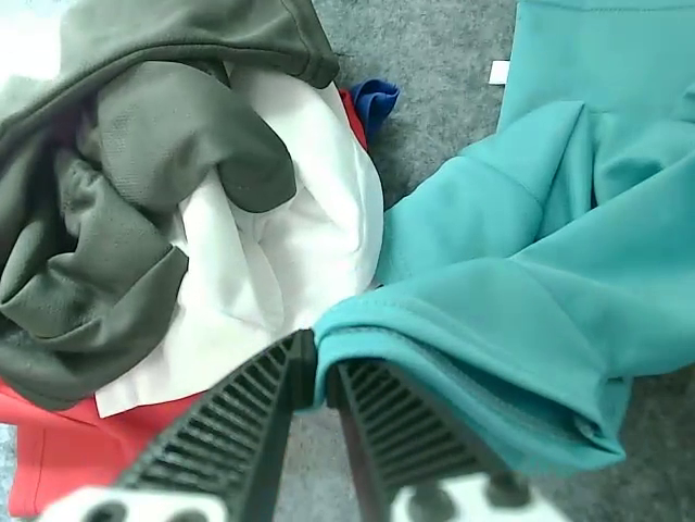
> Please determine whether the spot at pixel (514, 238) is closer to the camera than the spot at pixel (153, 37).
No
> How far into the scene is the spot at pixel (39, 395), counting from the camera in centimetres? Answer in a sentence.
Relative to the camera, the spot at pixel (39, 395) sits at a depth of 20.1 centimetres.
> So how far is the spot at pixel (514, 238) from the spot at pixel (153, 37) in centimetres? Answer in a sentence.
The 3D distance between the spot at pixel (514, 238) and the spot at pixel (153, 37) comes to 16.6 centimetres.
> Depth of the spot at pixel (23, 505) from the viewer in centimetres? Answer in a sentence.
The distance from the camera to the spot at pixel (23, 505) is 27.3 centimetres.
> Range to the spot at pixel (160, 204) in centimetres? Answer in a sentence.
Measured from the camera, the spot at pixel (160, 204) is 18.2 centimetres away.
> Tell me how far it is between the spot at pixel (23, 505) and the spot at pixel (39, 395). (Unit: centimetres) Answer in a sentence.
The distance from the spot at pixel (23, 505) to the spot at pixel (39, 395) is 12.3 centimetres.
